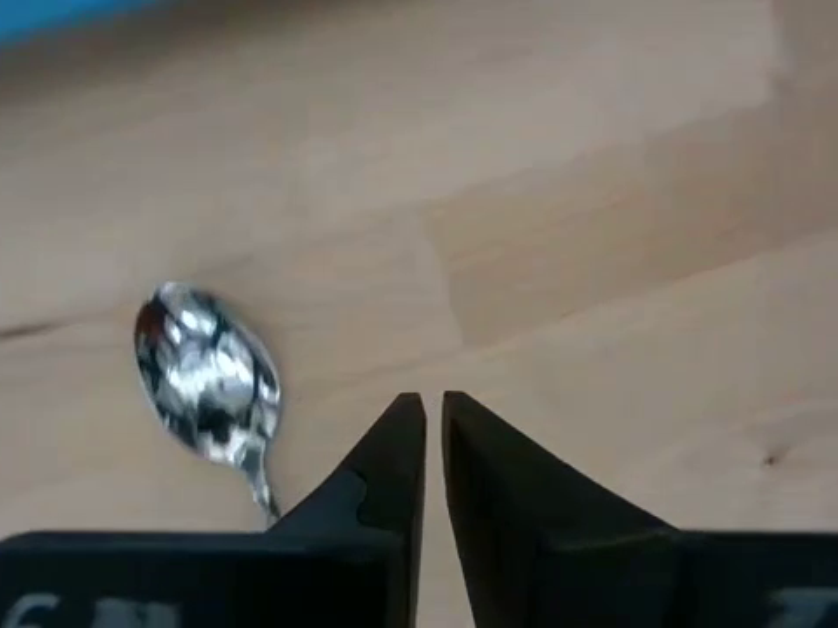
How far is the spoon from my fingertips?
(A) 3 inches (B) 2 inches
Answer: (A)
